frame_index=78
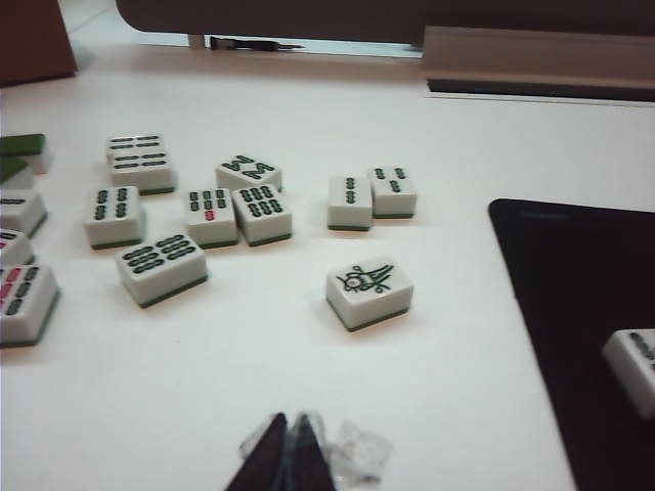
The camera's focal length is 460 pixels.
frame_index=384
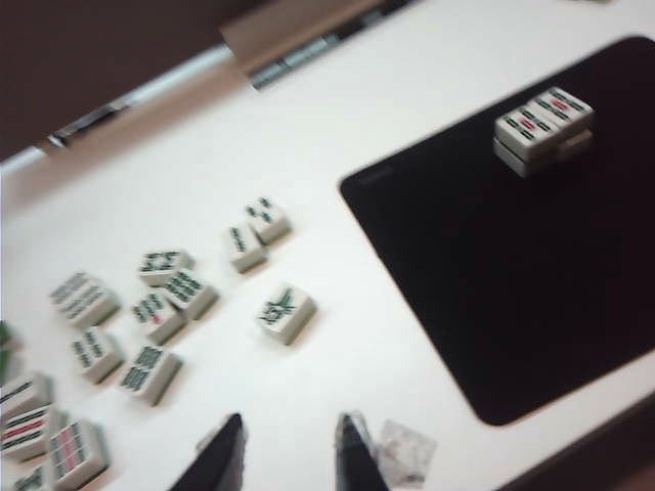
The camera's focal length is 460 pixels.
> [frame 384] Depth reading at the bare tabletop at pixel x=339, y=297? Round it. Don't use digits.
forty centimetres
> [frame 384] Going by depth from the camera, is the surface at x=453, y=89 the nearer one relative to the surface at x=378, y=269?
no
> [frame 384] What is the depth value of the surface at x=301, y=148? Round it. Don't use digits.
fifty-five centimetres
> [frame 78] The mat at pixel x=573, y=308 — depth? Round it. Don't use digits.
twenty-nine centimetres
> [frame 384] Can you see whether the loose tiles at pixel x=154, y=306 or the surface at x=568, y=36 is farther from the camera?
the surface at x=568, y=36
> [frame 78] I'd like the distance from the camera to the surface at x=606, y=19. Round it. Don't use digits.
sixty-four centimetres
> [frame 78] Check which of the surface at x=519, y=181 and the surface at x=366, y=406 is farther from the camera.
the surface at x=519, y=181
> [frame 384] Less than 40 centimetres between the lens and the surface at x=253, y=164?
no
